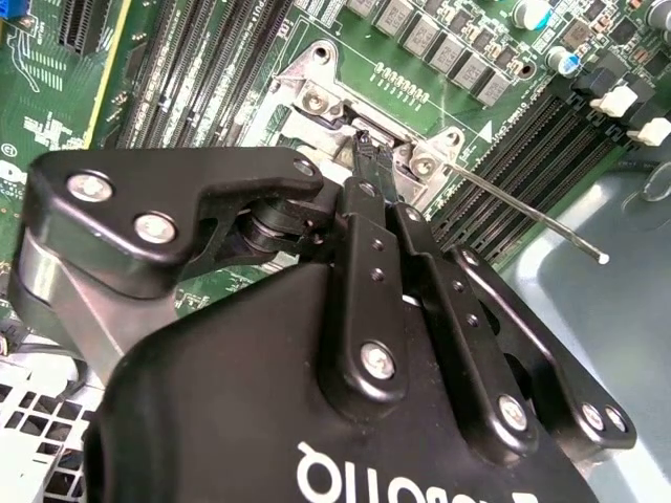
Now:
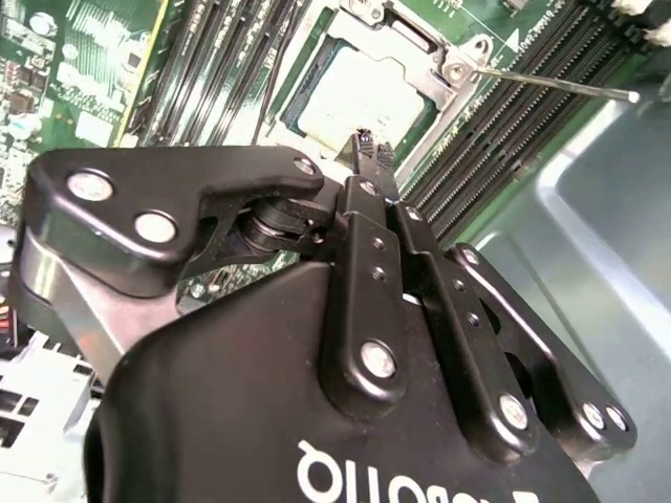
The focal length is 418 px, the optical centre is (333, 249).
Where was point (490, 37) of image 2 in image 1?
[461, 129]
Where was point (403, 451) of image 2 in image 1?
on the gripper
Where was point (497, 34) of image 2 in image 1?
[469, 125]
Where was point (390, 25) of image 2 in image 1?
[350, 123]
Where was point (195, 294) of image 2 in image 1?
hidden
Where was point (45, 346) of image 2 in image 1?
[9, 423]
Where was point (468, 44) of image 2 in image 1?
[437, 137]
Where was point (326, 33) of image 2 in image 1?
[280, 132]
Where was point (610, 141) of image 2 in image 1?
[594, 234]
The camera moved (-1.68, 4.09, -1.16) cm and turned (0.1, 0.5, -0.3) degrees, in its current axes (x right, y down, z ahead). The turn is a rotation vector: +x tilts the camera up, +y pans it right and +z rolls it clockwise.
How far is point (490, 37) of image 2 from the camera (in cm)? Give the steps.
Match in image 1: (461, 129)
Lens distortion: small
With the camera's turn undone = (461, 129) rotated by (-0.1, -0.5, 0.3) degrees = (458, 131)
Shift in y = 131 − 37 = 94 px
Pixels from centre = 131 − 249 = -118 px
Depth = (focal length × move down − pixels from centre × move ahead) ÷ shift = (418 × 4.09 − (-118) × (-1.16)) ÷ 94 = (1709.62 − 136.88) ÷ 94 = 1572.74 ÷ 94 = 16.7 cm
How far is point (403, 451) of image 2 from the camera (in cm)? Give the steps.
Match in image 1: it moves with the camera, so can't triangulate
Depth by eye ≈ 6.6 cm
